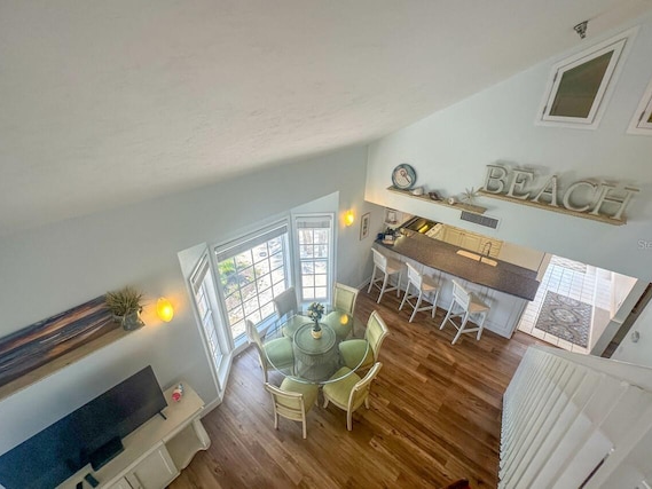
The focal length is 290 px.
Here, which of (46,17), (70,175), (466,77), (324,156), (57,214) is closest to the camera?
(46,17)

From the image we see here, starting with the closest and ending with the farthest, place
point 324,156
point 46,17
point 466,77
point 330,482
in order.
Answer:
1. point 46,17
2. point 466,77
3. point 330,482
4. point 324,156

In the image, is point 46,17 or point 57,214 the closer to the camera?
point 46,17

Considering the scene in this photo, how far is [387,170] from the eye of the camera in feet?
15.3

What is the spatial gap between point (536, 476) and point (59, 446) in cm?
342

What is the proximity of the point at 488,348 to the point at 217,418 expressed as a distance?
13.4 feet

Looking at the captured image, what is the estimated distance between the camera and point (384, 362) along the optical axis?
4.30 metres

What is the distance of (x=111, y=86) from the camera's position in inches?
33.0

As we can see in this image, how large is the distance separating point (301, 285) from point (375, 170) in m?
2.39

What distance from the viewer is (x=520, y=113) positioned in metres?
3.31

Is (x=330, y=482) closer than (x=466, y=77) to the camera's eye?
No

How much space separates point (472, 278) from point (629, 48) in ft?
10.2

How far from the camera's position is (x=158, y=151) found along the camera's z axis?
55.8 inches

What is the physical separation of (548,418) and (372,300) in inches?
149

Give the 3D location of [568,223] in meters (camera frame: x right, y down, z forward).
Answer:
(2.83, -0.24, 3.36)

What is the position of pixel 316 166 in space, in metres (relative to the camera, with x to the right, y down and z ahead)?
(-0.12, -1.06, 3.90)

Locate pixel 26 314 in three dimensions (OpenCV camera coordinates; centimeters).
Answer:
(-208, 48, 200)

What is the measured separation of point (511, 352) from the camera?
14.9 feet

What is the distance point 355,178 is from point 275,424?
11.9 ft

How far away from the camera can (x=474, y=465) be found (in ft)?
10.4

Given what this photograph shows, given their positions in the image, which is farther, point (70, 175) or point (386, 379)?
point (386, 379)

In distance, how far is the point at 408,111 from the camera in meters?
3.13

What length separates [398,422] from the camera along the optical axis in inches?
140
